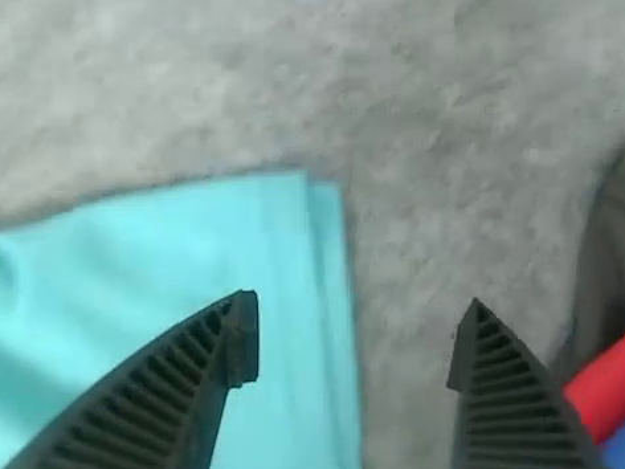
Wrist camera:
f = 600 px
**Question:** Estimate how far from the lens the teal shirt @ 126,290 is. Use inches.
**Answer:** Around 7.1 inches.

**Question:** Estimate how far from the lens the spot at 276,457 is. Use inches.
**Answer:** Around 7.5 inches.

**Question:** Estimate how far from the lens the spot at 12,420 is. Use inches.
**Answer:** Around 7.1 inches.

